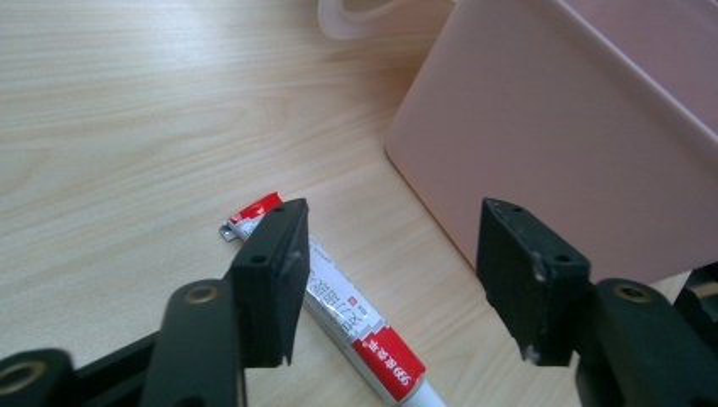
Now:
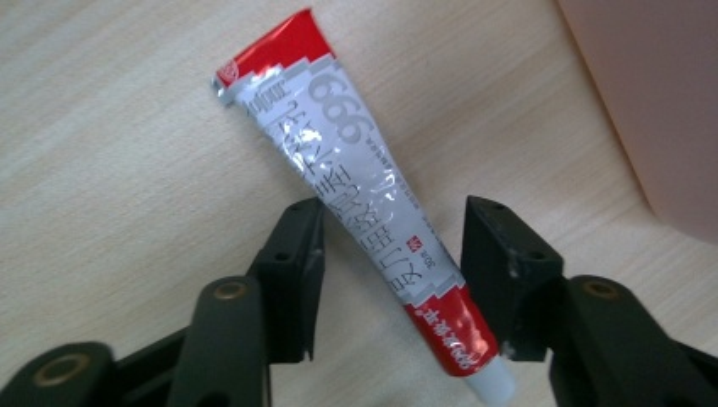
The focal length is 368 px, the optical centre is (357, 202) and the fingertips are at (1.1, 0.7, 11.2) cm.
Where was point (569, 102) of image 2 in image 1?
[438, 244]
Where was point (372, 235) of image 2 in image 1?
[326, 295]
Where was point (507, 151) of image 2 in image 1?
[408, 266]
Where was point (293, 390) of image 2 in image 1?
out of view
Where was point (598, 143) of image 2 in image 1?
[460, 266]
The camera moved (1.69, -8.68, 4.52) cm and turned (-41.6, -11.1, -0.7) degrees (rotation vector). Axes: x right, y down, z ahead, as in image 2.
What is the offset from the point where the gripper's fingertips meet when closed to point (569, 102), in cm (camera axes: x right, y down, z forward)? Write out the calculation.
Same point in image 1: (438, 244)
Lens distortion: small
Without the rotation = (438, 244) rotated by (41.6, 11.1, 0.7) degrees = (550, -64)
Shift in y = -64 - 102 = -166 px
Pixels from centre = -64 - 202 = -266 px
Depth = (focal length * move down - pixels from centre * move ahead) / shift = (368 * (-8.68) - (-266) * 4.52) / (-166) = (-3194.24 - (-1202.32)) / (-166) = -1991.92 / (-166) = 12.0 cm
Right of the camera = (x - centre x) * depth / focal length = (569 - 357) * 12.0 / 368 = 6.9 cm
Down from the camera = (y - centre y) * depth / focal length = (102 - 202) * 12.0 / 368 = -3.3 cm
From the fingertips = (right, down, depth) - fingertips = (6.9, -3.3, 12.0) - (1.1, 0.7, 11.2) = (5.8, -4.0, 0.8) cm
Between the fingers? no
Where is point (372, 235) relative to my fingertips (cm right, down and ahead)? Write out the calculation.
Same point in image 1: (326, 295)
Lens distortion: small
Without the rotation = (326, 295) rotated by (41.6, 11.1, 0.7) degrees = (402, 10)
Shift in y = 10 - 235 = -225 px
Pixels from centre = 10 - 202 = -192 px
Depth = (focal length * move down - pixels from centre * move ahead) / shift = (368 * (-8.68) - (-192) * 4.52) / (-225) = (-3194.24 - (-867.84)) / (-225) = -2326.4 / (-225) = 10.3 cm
Right of the camera = (x - centre x) * depth / focal length = (372 - 357) * 10.3 / 368 = 0.4 cm
Down from the camera = (y - centre y) * depth / focal length = (235 - 202) * 10.3 / 368 = 0.9 cm
From the fingertips = (right, down, depth) - fingertips = (0.4, 0.9, 10.3) - (1.1, 0.7, 11.2) = (-0.7, 0.2, -0.9) cm
Between the fingers? yes
